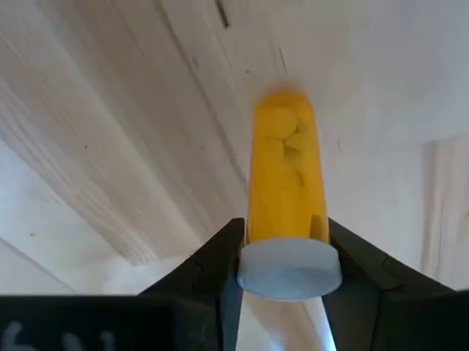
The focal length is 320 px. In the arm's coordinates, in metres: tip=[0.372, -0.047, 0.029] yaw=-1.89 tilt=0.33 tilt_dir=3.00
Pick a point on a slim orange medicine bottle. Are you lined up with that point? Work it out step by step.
Slim orange medicine bottle: at (287, 180)
Spot straight below the gripper: (265, 170)
Offset right in the picture ~ 0.002 m
Offset up in the picture ~ 0.027 m (measured parallel to the ground, though from here the point appears below the landing spot)
Picture right, in the arm's axes = (cos(yaw), sin(yaw)) = (cos(-1.89), sin(-1.89)) = (-0.314, -0.949)
Picture up, in the arm's axes = (-sin(yaw), cos(yaw)) = (0.949, -0.314)
Move = offset right * picture right + offset up * picture up = 0.002 * (-0.314, -0.949) + 0.027 * (0.949, -0.314) = (0.025, -0.010) m
New position = tip + move = (0.372, -0.047) + (0.025, -0.010) = (0.397, -0.057) m
Distance to move = sqrt(0.025**2 + (-0.010)**2) = 0.027 m
Lined up (within 0.02 m)? 0.027 >= 0.02, so no
